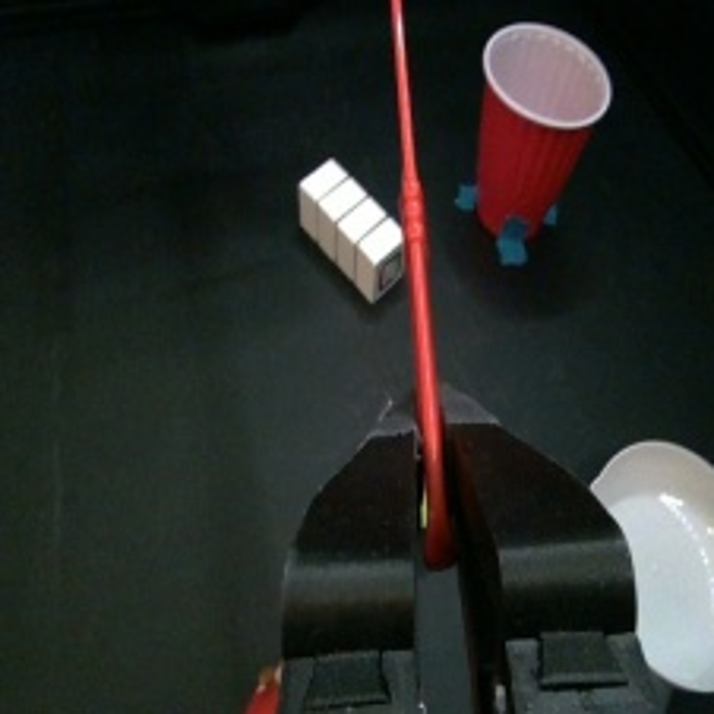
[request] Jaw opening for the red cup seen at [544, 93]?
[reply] 3.4 inches
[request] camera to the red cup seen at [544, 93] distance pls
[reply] 17.0 inches
